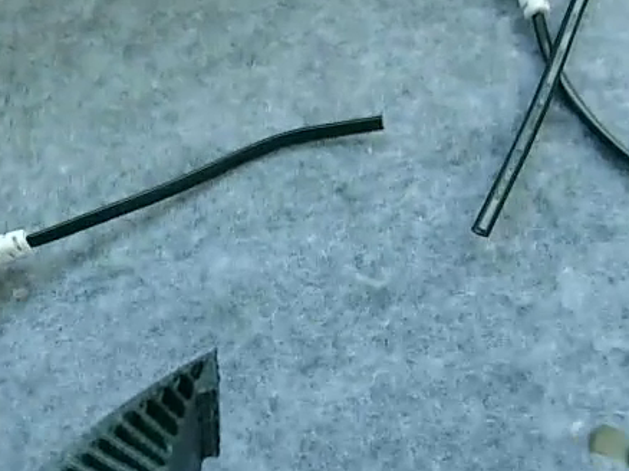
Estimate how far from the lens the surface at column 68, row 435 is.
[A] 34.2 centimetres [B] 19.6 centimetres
B
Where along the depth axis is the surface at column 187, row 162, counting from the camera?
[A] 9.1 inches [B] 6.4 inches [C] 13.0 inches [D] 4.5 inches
A
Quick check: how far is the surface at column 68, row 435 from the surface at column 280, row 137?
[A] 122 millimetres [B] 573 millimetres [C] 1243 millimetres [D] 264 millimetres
A
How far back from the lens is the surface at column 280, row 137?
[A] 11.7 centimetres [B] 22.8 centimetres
B
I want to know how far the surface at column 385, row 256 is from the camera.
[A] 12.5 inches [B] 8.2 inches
B
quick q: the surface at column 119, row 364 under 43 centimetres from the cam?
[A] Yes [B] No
A
